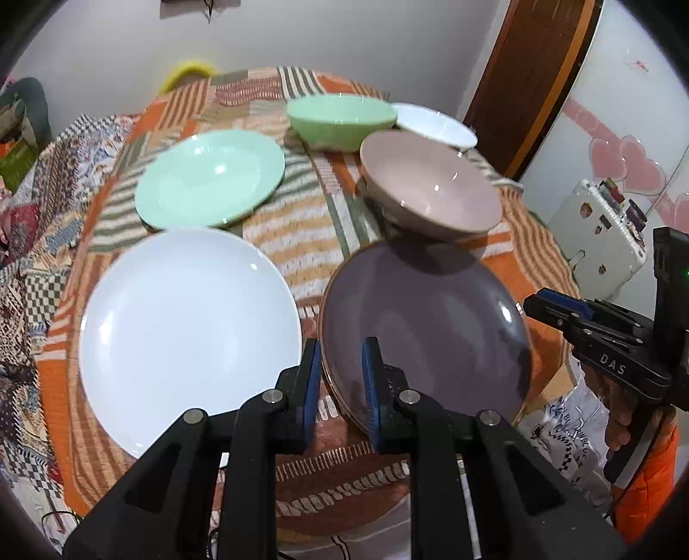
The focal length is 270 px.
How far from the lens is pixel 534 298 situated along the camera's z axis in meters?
0.174

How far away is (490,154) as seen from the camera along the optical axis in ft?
5.744

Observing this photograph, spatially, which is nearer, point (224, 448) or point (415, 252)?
point (224, 448)

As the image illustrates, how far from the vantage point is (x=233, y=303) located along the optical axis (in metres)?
0.189

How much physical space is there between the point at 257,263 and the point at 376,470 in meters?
0.180

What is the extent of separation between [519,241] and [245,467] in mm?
365

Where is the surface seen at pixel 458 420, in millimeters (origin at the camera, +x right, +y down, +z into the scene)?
(36, 45, 69)

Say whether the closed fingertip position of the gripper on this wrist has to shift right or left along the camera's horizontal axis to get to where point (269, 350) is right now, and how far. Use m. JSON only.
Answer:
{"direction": "left", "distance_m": 0.053}

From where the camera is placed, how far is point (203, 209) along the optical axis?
23.9 centimetres

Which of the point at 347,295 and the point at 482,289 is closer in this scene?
the point at 347,295

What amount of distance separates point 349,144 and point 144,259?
250mm

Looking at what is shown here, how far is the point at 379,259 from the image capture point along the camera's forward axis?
0.219m

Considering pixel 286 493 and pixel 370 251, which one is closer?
pixel 286 493

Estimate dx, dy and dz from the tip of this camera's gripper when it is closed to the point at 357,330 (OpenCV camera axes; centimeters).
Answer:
(0.9, 0.2, 5.5)

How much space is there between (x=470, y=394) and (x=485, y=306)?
0.085 metres

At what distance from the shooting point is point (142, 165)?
0.878 feet

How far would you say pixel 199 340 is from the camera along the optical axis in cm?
17.1

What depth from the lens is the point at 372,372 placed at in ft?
0.308

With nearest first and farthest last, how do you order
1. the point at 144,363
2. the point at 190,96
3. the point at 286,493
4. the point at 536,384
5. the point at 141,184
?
the point at 286,493 < the point at 144,363 < the point at 536,384 < the point at 141,184 < the point at 190,96

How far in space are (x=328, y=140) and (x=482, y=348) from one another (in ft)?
0.878

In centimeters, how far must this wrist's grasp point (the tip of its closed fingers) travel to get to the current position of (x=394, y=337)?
7.2

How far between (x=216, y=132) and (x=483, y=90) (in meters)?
2.274

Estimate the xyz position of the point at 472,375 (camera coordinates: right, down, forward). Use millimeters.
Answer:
(101, 78, 185)

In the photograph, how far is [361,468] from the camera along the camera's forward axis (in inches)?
5.75

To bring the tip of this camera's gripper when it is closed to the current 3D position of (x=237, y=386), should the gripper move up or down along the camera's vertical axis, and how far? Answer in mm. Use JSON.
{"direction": "down", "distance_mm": 38}

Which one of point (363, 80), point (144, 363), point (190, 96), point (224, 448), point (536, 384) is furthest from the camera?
point (363, 80)

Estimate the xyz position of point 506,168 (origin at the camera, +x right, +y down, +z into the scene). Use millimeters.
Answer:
(1246, -853, 1656)
